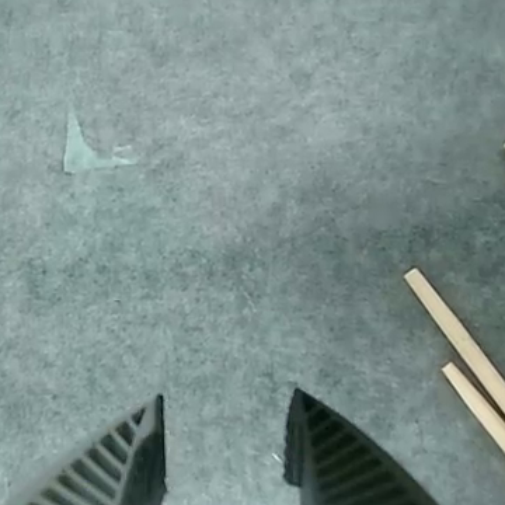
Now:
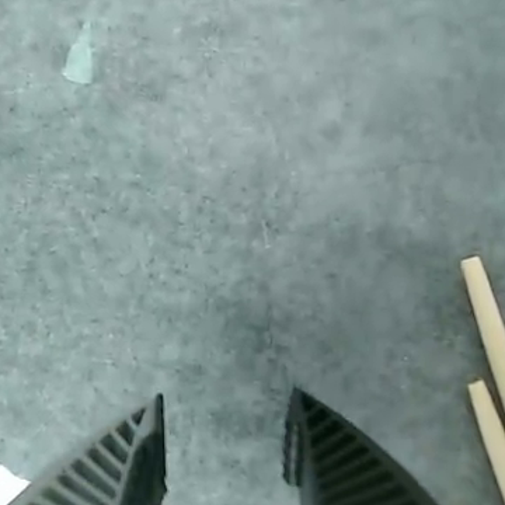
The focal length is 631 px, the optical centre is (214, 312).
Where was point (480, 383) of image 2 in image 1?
[450, 365]
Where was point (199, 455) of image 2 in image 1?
[256, 482]
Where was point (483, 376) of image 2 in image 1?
[451, 358]
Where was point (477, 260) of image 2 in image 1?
[416, 270]
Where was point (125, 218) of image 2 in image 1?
[146, 322]
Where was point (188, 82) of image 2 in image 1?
[160, 208]
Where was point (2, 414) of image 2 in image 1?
hidden
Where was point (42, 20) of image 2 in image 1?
[45, 200]
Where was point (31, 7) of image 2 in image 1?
[35, 194]
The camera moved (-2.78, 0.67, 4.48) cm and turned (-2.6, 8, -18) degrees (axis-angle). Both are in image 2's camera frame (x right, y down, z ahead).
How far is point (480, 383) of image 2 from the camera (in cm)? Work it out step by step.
Same point in image 1: (450, 365)
Lens distortion: small
Without the rotation = (450, 365) rotated by (2.6, -8, 18) degrees = (332, 389)
Parallax in x = 332 − 480 = -148 px
Pixels from centre = 332 − 214 = 118 px
Depth = (focal length × move right − pixels from centre × move ahead) / parallax = (631 × (-2.78) − 118 × 4.48) / (-148) = (-1754.18 − 528.64) / (-148) = -2282.82 / (-148) = 15.4 cm
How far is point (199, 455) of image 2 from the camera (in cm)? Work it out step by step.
Same point in image 1: (256, 482)
Lens distortion: small
Without the rotation = (256, 482) rotated by (2.6, -8, 18) degrees = (119, 444)
Parallax in x = 119 − 199 = -80 px
Pixels from centre = 119 − 214 = -95 px
Depth = (focal length × move right − pixels from centre × move ahead) / parallax = (631 × (-2.78) − (-95) × 4.48) / (-80) = (-1754.18 − (-425.6)) / (-80) = -1328.58 / (-80) = 16.6 cm
